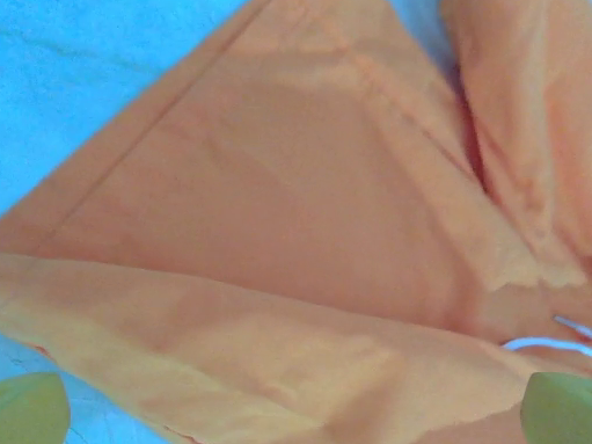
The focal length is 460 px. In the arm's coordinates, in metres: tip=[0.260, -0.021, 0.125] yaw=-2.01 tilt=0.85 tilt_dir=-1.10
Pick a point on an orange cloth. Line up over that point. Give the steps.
Orange cloth: pixel (291, 259)
Where the gripper would land: (155, 358)
Offset right in the image ~ 0.073 m
Offset up in the image ~ 0.041 m
Image right, in the arm's axes = (cos(yaw), sin(yaw)) = (cos(-2.01), sin(-2.01)) = (-0.425, -0.905)
Image up, in the arm's axes = (-sin(yaw), cos(yaw)) = (0.905, -0.425)
Move = offset right * image right + offset up * image up = 0.073 * (-0.425, -0.905) + 0.041 * (0.905, -0.425) = (0.006, -0.083) m
New position = tip + move = (0.260, -0.021) + (0.006, -0.083) = (0.266, -0.104) m
Length of the move = sqrt(0.006**2 + (-0.083)**2) = 0.083 m
Lined up already (within 0.02 m)? 0.083 >= 0.02, so no
